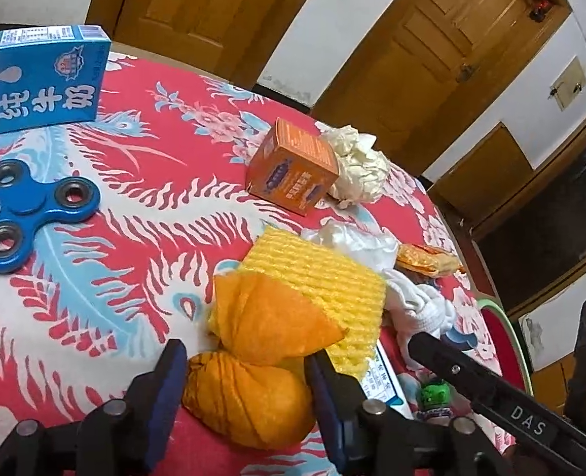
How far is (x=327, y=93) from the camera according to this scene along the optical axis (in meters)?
1.625

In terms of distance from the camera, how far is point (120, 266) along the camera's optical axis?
0.131m

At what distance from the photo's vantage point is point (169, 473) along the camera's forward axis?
0.290 ft

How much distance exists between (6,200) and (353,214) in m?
0.258

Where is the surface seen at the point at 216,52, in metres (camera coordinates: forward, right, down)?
(1.522, -0.392, -1.075)

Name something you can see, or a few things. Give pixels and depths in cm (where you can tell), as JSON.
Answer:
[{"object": "orange wrapper", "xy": [252, 369], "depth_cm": 10.7}, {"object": "yellow foam net", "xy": [318, 288]}, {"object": "milk carton", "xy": [29, 83], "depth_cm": 11.9}]

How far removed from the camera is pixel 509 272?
2221mm

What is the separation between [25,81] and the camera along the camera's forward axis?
11.6cm

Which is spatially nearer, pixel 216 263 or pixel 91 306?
pixel 91 306

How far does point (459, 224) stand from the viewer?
2.367 m

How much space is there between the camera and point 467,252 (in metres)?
2.225

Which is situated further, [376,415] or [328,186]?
[328,186]

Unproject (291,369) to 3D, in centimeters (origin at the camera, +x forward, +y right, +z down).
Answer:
(11.0, 0.0, 4.9)

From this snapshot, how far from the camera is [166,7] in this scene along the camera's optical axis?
1276 millimetres

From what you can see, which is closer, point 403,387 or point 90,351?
point 90,351

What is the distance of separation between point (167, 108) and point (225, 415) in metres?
0.231

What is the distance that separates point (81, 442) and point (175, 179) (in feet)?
0.533

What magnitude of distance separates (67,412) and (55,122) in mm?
180
